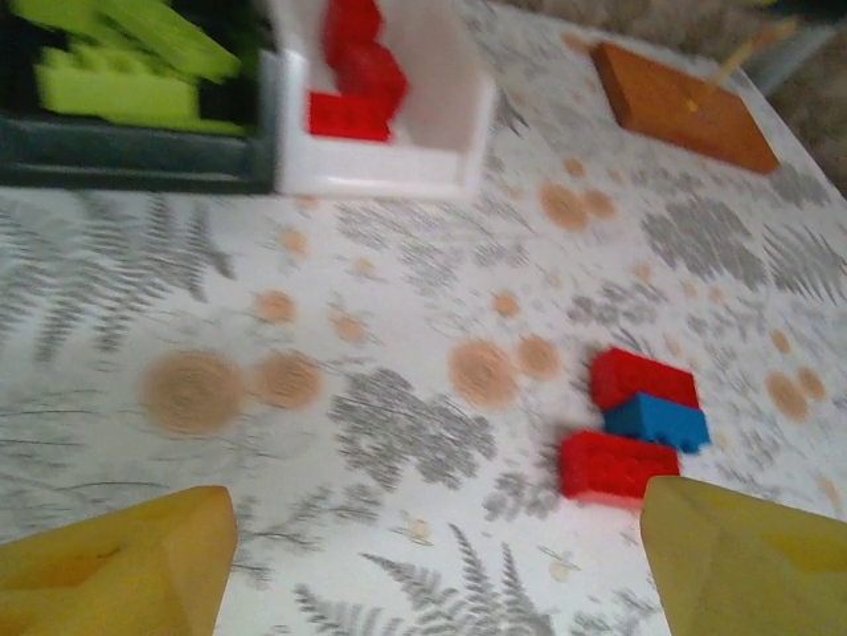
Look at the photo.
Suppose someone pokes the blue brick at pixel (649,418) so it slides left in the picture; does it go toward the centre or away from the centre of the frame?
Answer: toward the centre
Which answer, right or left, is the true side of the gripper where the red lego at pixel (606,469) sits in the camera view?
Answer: right
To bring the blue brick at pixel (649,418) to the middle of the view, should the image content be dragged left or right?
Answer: left
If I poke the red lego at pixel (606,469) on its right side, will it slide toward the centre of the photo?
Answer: yes
